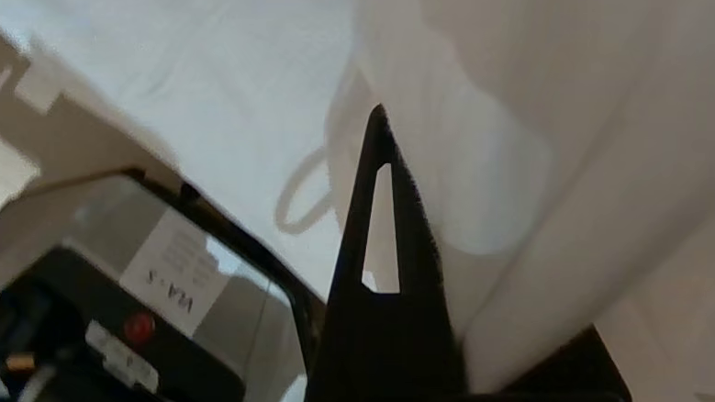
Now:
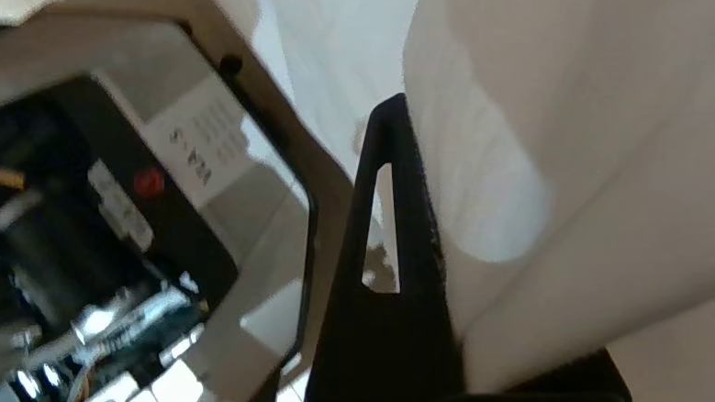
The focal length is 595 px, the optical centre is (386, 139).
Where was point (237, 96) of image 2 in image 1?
[196, 222]
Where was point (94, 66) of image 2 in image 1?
[64, 236]
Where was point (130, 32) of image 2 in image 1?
[87, 195]
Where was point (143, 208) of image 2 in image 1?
[142, 352]
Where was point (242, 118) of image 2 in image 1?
[206, 241]
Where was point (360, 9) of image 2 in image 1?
[181, 151]
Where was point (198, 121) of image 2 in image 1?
[167, 256]
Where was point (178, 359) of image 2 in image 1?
out of view
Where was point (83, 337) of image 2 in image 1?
out of view
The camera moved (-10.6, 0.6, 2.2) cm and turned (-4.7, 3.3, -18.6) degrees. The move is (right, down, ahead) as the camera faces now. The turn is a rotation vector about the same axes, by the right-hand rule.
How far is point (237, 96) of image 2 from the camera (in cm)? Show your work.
In image 1: (196, 222)
Lens distortion: small
Without the rotation = (196, 222) rotated by (4.7, -3.3, 18.6) degrees = (150, 103)
Disparity in x = 150 - 237 = -87 px
Pixels from centre = 150 - 386 = -236 px
Depth = (focal length × move right - pixels from centre × move ahead) / disparity = (595 × (-10.6) - (-236) × 2.2) / (-87) = (-6307 - (-519.2)) / (-87) = -5787.8 / (-87) = 66.5 cm
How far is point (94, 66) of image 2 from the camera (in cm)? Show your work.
In image 1: (64, 236)
Lens distortion: small
Without the rotation = (64, 236) rotated by (4.7, -3.3, 18.6) degrees = (13, 73)
Disparity in x = 13 - 94 = -81 px
Pixels from centre = 13 - 386 = -373 px
Depth = (focal length × move right - pixels from centre × move ahead) / disparity = (595 × (-10.6) - (-373) × 2.2) / (-81) = (-6307 - (-820.6)) / (-81) = -5486.4 / (-81) = 67.7 cm
